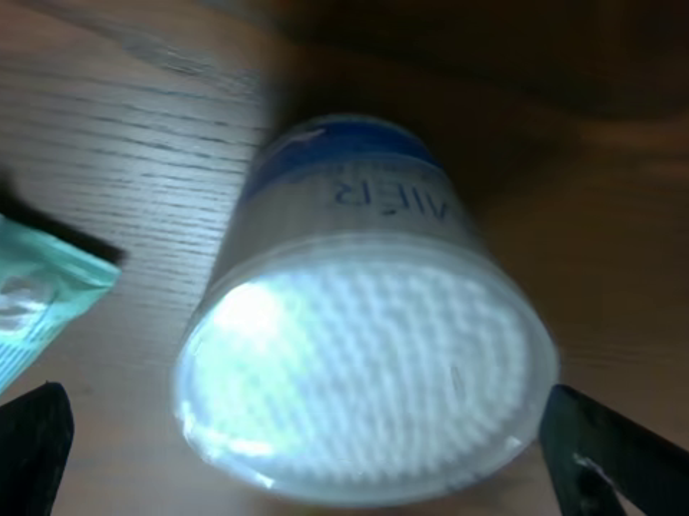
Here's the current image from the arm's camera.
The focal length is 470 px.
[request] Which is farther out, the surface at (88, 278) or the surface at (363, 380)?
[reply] the surface at (88, 278)
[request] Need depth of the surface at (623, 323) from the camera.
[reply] roughly 207 millimetres
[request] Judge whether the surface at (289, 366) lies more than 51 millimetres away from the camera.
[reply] yes
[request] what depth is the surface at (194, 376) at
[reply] roughly 87 millimetres
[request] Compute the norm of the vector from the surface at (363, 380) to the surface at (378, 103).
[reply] roughly 93 millimetres
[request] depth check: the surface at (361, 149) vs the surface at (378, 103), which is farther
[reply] the surface at (378, 103)
